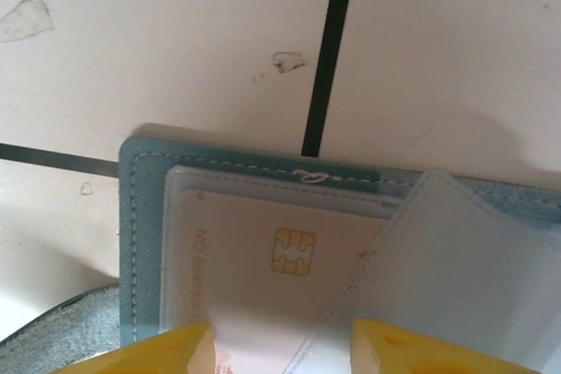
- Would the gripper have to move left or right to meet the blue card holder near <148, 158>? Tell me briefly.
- From what I can see, left.
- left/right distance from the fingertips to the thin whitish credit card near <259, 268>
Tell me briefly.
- It comes to 5 mm to the left.
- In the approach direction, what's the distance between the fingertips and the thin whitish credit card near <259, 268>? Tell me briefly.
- About 7 mm along the axis.
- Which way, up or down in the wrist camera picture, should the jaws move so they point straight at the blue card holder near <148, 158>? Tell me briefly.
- Go up to aim at the blue card holder near <148, 158>.
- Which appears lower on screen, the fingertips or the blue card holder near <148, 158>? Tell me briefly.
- The fingertips are lower in the shot.
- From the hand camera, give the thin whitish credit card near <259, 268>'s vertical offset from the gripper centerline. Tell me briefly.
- 17 mm up.
